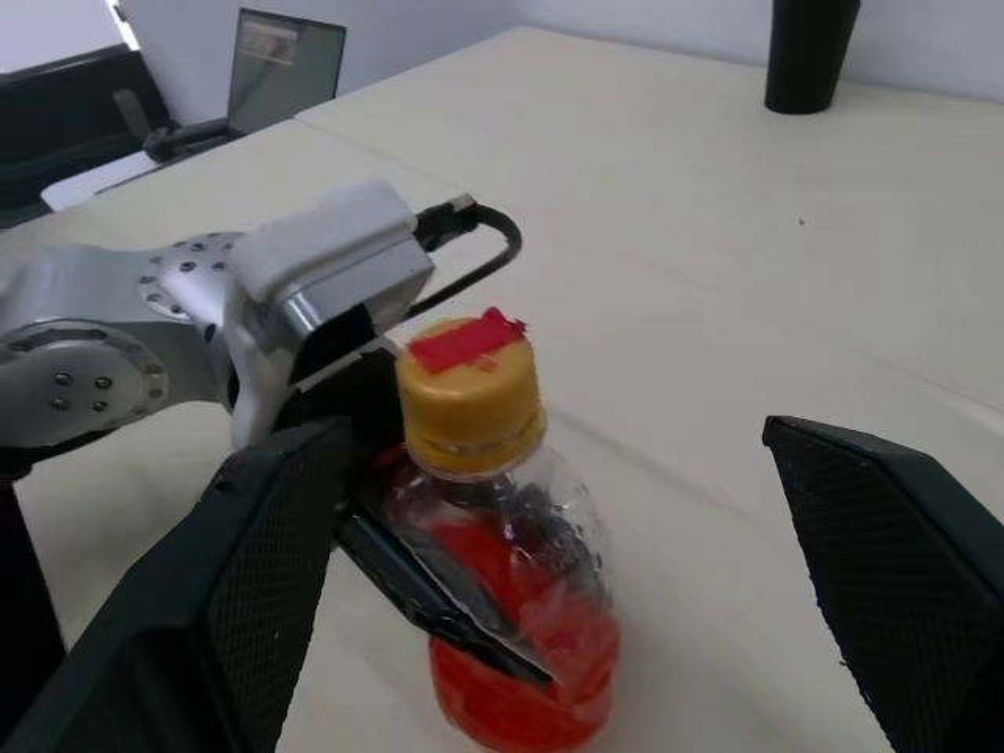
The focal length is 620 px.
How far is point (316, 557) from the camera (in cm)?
8.7
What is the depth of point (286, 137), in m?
0.705
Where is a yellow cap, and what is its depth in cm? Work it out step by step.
Pixel: (472, 416)
Endpoints: (404, 415), (538, 402)
Size in pixels = √((538 − 404)² + (415 − 402)²) = 135 px
Actual size ≈ 2.9 cm
Distance from the camera = focal length × actual size / size in pixels = 620 × 2.9 / 135 = 13.3 cm
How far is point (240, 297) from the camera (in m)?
0.150
